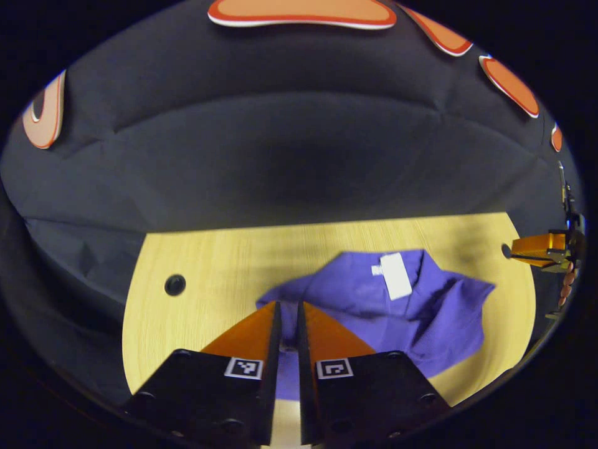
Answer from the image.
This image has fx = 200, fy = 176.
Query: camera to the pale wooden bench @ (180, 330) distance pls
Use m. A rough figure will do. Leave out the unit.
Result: 0.32
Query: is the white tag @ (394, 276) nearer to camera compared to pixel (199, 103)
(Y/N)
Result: N.
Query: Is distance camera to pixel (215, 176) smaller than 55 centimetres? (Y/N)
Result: Y.
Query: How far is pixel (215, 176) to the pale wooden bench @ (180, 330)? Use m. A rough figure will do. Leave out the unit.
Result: 0.38
